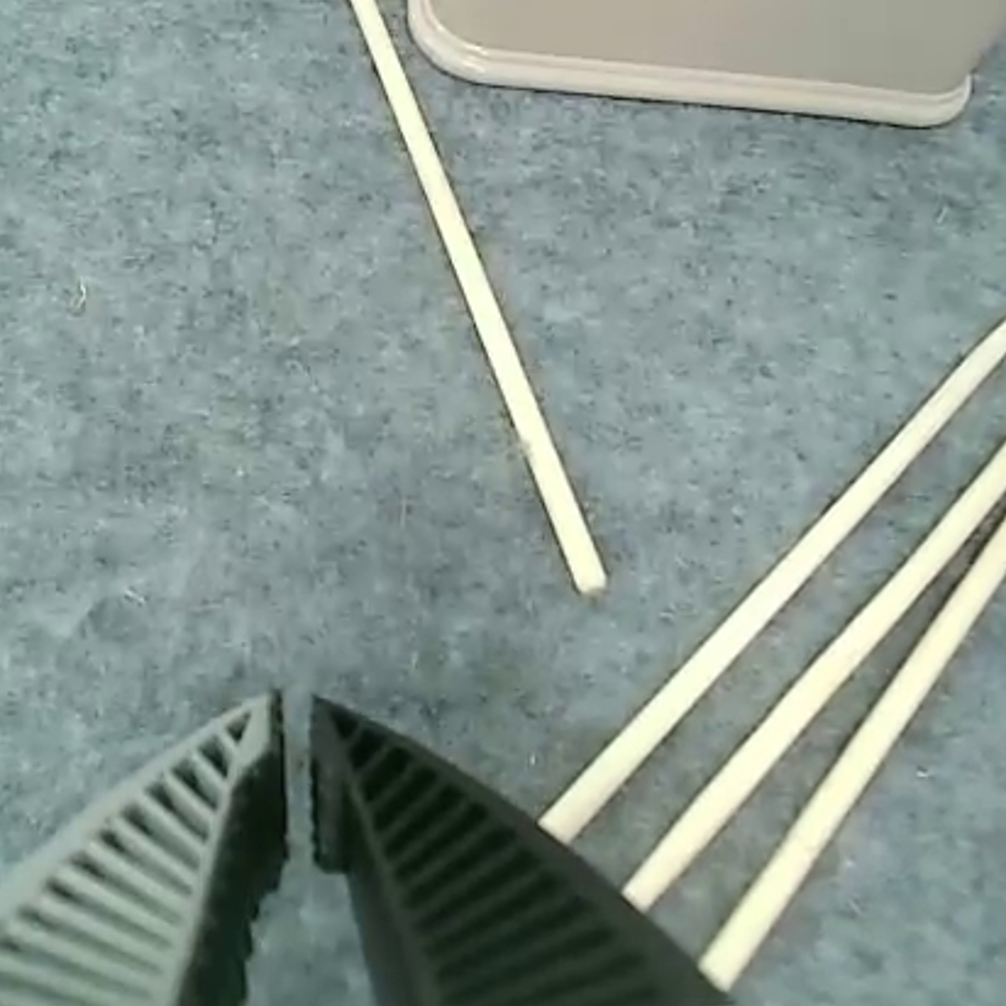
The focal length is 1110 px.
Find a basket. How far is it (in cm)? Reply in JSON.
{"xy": [697, 42], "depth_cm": 21.3}
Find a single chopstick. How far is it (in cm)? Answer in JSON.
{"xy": [472, 272], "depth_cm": 19.6}
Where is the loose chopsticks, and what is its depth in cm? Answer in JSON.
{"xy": [870, 618], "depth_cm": 17.9}
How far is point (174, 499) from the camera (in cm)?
17.3
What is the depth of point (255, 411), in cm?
18.1
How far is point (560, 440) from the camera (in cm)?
18.4
